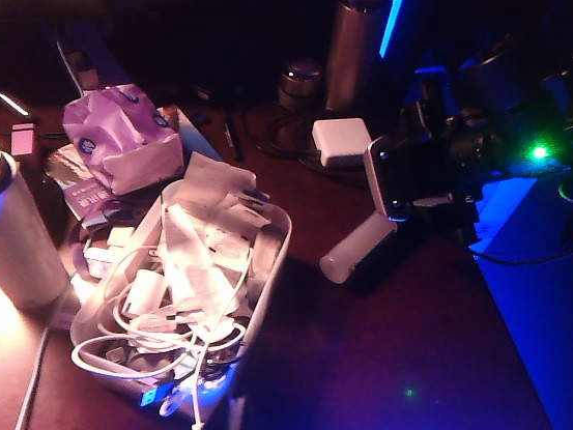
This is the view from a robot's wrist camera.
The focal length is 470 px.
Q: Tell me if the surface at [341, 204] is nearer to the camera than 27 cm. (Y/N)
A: N
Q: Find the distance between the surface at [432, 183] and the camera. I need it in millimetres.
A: approximately 456 mm
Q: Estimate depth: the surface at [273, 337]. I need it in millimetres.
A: approximately 518 mm
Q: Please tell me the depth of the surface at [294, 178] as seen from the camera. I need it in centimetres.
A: approximately 66.8 cm
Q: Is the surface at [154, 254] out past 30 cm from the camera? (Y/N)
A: Y
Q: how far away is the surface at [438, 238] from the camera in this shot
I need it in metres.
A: approximately 0.625 m
